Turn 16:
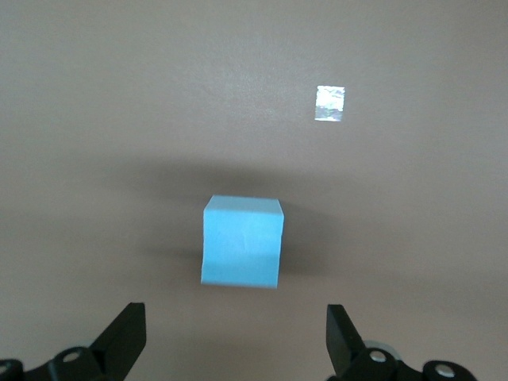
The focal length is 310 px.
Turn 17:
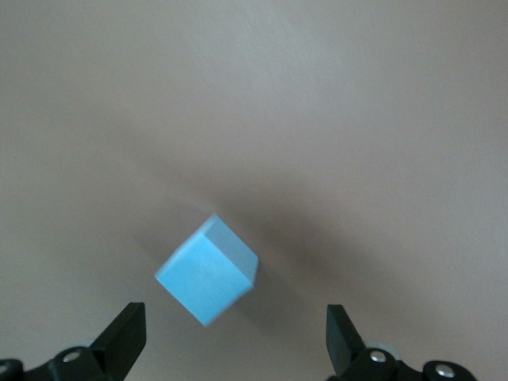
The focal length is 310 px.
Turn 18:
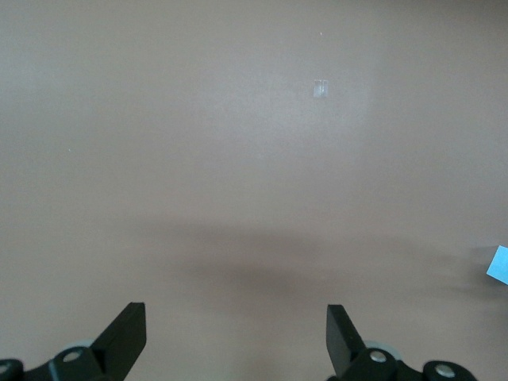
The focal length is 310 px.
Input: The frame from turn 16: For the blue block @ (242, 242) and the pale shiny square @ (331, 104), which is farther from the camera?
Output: the pale shiny square
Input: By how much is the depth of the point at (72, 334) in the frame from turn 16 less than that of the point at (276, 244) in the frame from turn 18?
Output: 26.3 cm
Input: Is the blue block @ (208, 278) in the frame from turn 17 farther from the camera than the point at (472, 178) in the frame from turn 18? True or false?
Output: false
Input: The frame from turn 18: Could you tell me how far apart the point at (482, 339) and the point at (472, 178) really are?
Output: around 32.6 cm
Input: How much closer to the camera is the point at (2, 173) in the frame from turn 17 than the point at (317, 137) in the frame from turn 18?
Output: 23.7 cm
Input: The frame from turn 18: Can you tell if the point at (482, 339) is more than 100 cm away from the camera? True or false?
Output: false
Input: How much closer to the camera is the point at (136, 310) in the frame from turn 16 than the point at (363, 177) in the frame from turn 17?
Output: 14.5 cm
